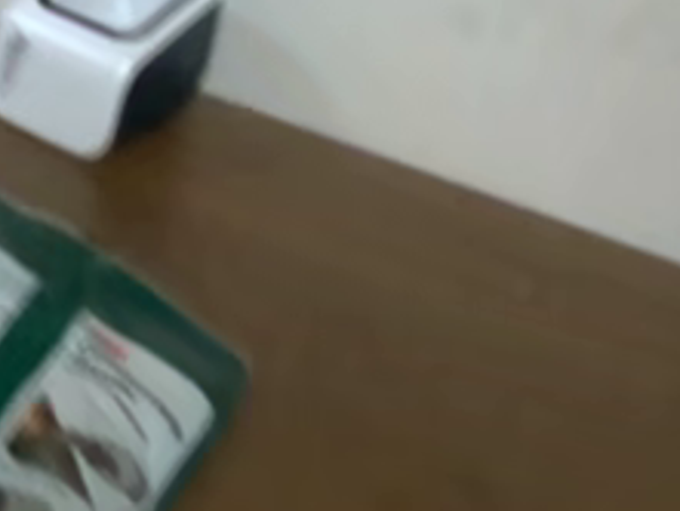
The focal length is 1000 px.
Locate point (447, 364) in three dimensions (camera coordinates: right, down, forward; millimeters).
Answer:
(49, 51, 469)

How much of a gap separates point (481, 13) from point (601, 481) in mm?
291

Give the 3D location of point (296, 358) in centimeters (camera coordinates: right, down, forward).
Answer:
(-2.0, 4.5, 44.0)

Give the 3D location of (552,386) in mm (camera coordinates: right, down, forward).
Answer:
(98, 61, 478)

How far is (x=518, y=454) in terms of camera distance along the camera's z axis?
0.428 metres

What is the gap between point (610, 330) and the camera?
53.9 cm

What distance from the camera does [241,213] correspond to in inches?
21.04

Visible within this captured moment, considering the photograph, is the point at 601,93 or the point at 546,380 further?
the point at 601,93

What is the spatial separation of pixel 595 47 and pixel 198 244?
0.856ft

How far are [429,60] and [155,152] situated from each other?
0.579 feet

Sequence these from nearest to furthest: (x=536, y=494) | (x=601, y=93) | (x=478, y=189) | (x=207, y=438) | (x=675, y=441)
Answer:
(x=207, y=438) → (x=536, y=494) → (x=675, y=441) → (x=601, y=93) → (x=478, y=189)

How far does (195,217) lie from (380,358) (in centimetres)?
13.1

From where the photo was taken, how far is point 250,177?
57.6cm

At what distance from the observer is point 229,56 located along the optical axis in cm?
64.8

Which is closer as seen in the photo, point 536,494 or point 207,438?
point 207,438

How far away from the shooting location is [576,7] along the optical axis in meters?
0.582

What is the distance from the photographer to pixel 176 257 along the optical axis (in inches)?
18.96

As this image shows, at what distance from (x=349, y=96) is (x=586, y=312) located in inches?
8.01

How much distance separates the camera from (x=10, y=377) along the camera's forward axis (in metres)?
0.319

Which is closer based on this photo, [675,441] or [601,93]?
[675,441]

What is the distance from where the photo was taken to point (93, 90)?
520mm

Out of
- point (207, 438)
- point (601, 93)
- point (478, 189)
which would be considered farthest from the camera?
point (478, 189)

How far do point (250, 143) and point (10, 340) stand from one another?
303 millimetres
